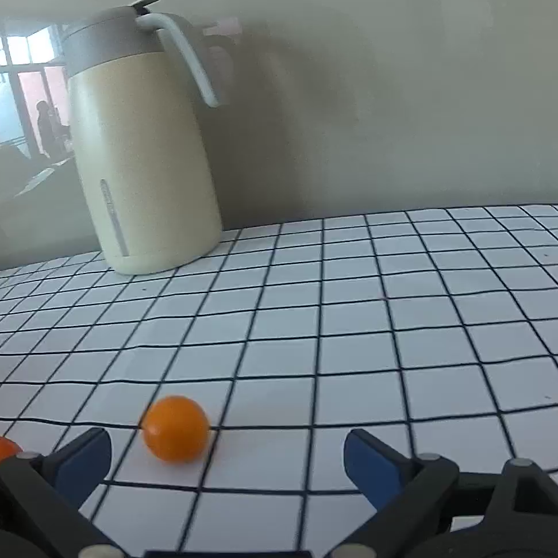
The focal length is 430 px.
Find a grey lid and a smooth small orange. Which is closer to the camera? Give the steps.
Grey lid: pixel (106, 37), depth ≈ 31.4 cm
Smooth small orange: pixel (173, 426), depth ≈ 18.9 cm
Compare the depths: 18.9 < 31.4
Closer: smooth small orange
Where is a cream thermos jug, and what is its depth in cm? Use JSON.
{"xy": [141, 158], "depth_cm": 36.7}
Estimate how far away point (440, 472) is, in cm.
8.1
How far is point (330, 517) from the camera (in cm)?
15.7
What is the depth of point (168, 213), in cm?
39.5
